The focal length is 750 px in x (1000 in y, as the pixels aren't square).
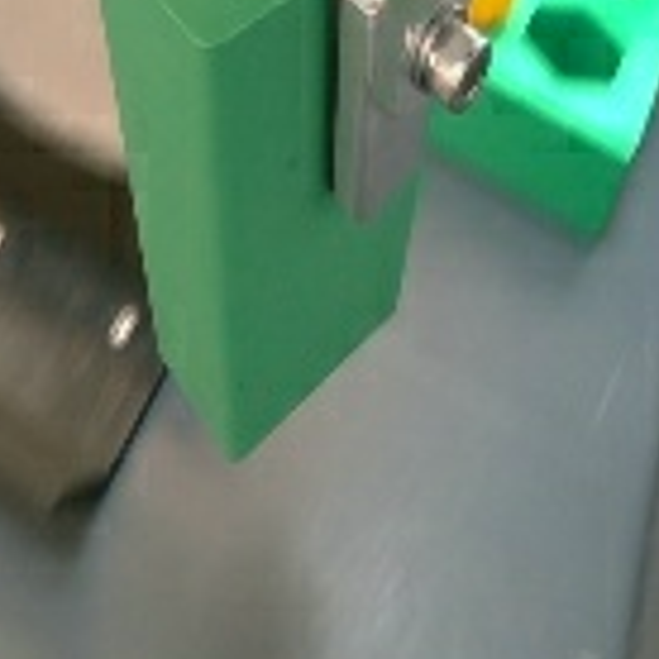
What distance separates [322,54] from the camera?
0.429 feet

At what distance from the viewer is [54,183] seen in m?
0.329

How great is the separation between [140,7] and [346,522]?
21.5cm

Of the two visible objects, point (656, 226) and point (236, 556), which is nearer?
point (236, 556)

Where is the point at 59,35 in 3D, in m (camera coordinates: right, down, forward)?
(-0.159, -0.130, 0.423)

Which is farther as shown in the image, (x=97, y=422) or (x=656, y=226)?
(x=656, y=226)

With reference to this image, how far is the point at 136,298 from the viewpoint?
339 mm

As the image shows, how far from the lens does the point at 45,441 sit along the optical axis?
0.975 feet

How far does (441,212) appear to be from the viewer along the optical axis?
38.9cm

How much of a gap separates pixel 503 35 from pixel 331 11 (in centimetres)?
27.3

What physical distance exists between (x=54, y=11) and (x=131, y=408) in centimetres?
22.0

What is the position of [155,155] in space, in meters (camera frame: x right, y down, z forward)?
(-0.035, -0.026, 0.145)

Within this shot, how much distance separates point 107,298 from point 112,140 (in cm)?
8.5

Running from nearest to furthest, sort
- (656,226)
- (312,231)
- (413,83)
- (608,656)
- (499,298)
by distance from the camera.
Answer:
1. (413,83)
2. (312,231)
3. (608,656)
4. (499,298)
5. (656,226)

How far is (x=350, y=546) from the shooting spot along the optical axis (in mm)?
306

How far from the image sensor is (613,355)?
36.0 cm

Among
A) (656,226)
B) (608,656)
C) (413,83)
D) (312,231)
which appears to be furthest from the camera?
(656,226)

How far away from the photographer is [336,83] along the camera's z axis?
5.37 inches

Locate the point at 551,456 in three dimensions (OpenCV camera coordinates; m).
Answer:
(0.096, 0.041, 0.333)

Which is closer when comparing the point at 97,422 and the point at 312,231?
the point at 312,231

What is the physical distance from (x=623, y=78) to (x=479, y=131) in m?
0.071

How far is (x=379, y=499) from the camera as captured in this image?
317 millimetres

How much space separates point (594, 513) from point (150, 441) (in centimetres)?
18.9
